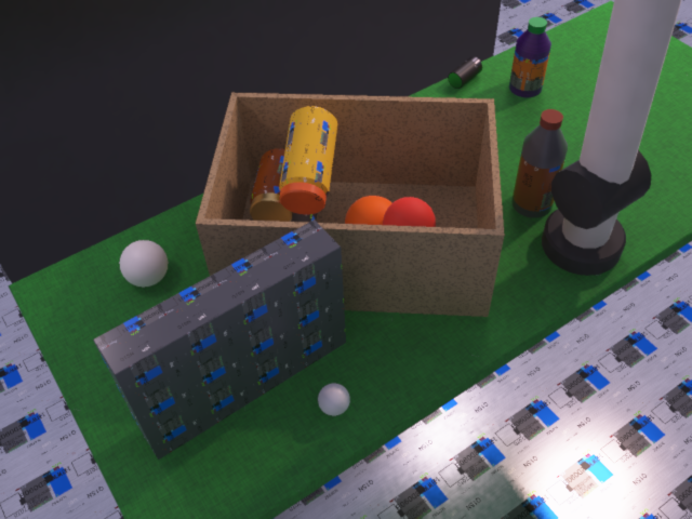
Measured from the camera, the jar at pixel x=308, y=160 is thirty-nine inches away.
The bottle at pixel x=540, y=165 appears at a camera distance of forty-two inches.
Measured point to point, the bottle at pixel x=540, y=165 and the spot at pixel x=321, y=103 are thirteen inches apart.
The z-distance from the camera to the ball at pixel x=333, y=399 is thirty-six inches.
Looking at the spot at pixel x=290, y=102 and the spot at pixel x=71, y=443, the camera sits closer to the spot at pixel x=290, y=102.
The spot at pixel x=364, y=413 has a depth from the camera of thirty-seven inches.
